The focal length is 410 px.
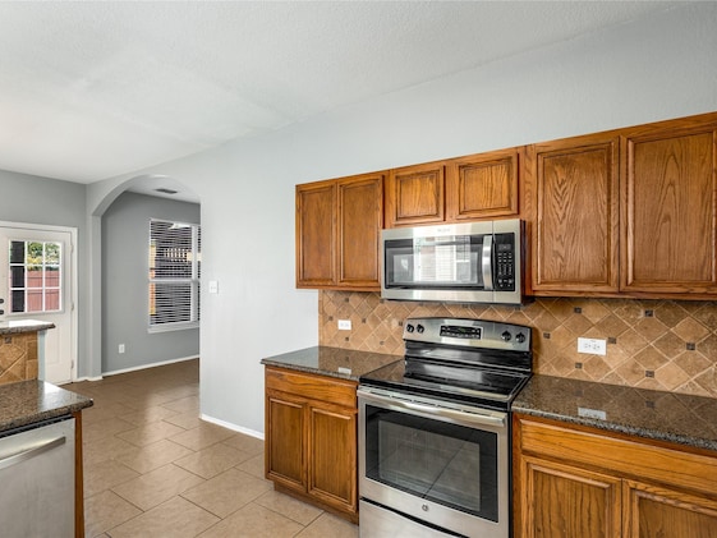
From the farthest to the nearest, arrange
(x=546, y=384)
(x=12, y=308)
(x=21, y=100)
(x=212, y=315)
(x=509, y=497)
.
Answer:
(x=12, y=308), (x=212, y=315), (x=21, y=100), (x=546, y=384), (x=509, y=497)

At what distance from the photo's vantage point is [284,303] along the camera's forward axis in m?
3.53

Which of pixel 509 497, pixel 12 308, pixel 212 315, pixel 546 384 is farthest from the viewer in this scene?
pixel 12 308

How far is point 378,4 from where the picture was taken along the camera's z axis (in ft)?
6.67

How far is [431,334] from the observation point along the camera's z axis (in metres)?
2.70

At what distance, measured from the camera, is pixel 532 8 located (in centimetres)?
211

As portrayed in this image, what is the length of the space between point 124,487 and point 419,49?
11.4 feet

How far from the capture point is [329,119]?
329 centimetres

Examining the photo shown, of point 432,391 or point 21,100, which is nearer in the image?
point 432,391

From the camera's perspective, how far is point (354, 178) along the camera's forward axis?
2752mm

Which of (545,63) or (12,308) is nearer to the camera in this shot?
(545,63)

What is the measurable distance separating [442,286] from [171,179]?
152 inches

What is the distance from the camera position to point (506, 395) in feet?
6.47

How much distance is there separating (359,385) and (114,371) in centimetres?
515

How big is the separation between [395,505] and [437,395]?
665 mm

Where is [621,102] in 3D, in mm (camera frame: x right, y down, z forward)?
(1375, -871, 2241)

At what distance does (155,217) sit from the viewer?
6467 mm

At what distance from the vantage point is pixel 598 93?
2.30 metres

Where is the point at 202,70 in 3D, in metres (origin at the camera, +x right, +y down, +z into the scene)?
(-1.00, -1.26, 2.59)

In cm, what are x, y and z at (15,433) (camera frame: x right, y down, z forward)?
(-138, 66, 160)

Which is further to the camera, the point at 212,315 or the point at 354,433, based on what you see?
the point at 212,315

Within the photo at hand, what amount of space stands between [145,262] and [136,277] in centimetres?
28

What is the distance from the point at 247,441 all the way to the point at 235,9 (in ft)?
10.7
